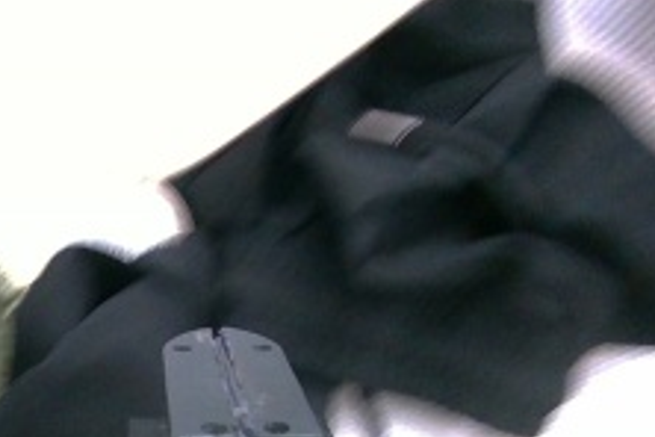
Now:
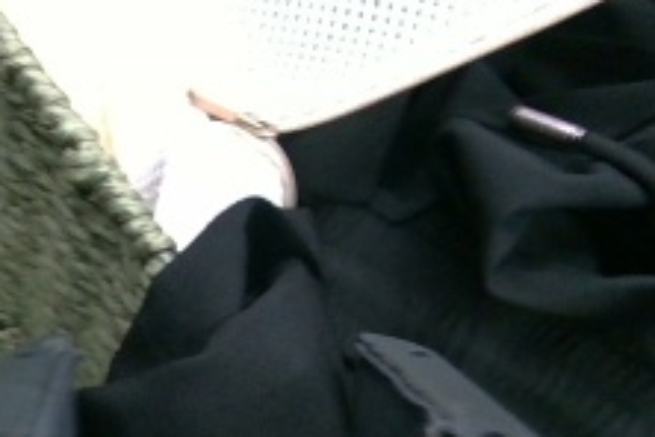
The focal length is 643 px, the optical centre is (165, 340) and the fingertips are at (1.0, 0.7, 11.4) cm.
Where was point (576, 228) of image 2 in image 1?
[433, 208]
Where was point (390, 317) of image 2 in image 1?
[297, 315]
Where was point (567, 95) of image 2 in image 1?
[411, 93]
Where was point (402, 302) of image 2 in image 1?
[308, 300]
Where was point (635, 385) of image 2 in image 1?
[517, 336]
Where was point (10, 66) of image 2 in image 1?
out of view
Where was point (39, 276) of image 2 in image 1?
out of view
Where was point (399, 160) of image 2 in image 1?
[283, 178]
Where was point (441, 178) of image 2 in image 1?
[312, 188]
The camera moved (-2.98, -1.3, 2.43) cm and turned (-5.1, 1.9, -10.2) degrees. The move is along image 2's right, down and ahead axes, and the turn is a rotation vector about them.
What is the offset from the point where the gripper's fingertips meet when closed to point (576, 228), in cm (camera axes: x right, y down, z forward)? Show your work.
In image 1: (433, 208)
Lens distortion: small
With the camera's turn undone = (433, 208) rotated by (5.1, -1.9, 10.2) degrees = (437, 198)
Shift in x = 437 - 576 = -139 px
Pixels from centre = 437 - 165 = 272 px
Depth = (focal length × move right - pixels from centre × move ahead) / shift = (643 × (-2.98) - 272 × 2.43) / (-139) = (-1916.14 - 660.96) / (-139) = -2577.1 / (-139) = 18.5 cm
Right of the camera = (x - centre x) × depth / focal length = (576 - 165) × 18.5 / 643 = 11.8 cm
Down from the camera = (y - centre y) × depth / focal length = (228 - 340) × 18.5 / 643 = -3.2 cm
Offset = (right, down, depth) - fingertips = (11.8, -3.2, 18.5) - (1.0, 0.7, 11.4) = (10.8, -3.9, 7.1) cm
Between the fingers? no
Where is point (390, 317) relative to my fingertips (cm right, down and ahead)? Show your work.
In image 1: (297, 315)
Lens distortion: small
With the camera's turn undone = (297, 315) rotated by (5.1, -1.9, 10.2) degrees = (283, 280)
Shift in x = 283 - 390 = -107 px
Pixels from centre = 283 - 165 = 118 px
Depth = (focal length × move right - pixels from centre × move ahead) / shift = (643 × (-2.98) - 118 × 2.43) / (-107) = (-1916.14 - 286.74) / (-107) = -2202.88 / (-107) = 20.6 cm
Right of the camera = (x - centre x) × depth / focal length = (390 - 165) × 20.6 / 643 = 7.2 cm
Down from the camera = (y - centre y) × depth / focal length = (317 - 340) × 20.6 / 643 = -0.7 cm
Offset = (right, down, depth) - fingertips = (7.2, -0.7, 20.6) - (1.0, 0.7, 11.4) = (6.2, -1.4, 9.2) cm
Between the fingers? no
